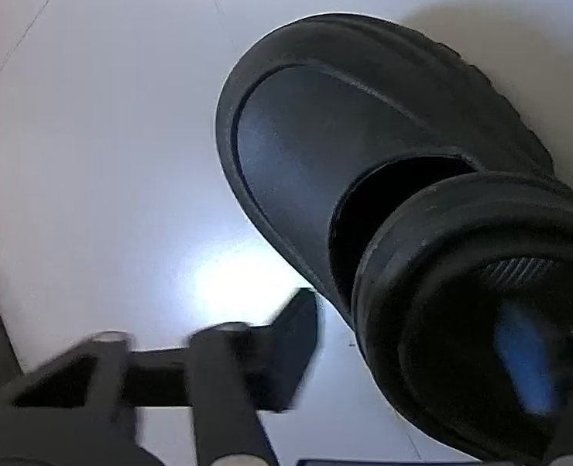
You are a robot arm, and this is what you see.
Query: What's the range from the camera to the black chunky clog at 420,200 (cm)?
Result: approximately 13.9 cm
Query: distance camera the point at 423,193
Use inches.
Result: approximately 5.5 in
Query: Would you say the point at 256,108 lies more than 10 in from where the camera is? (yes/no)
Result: no
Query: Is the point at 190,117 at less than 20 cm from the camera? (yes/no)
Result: no
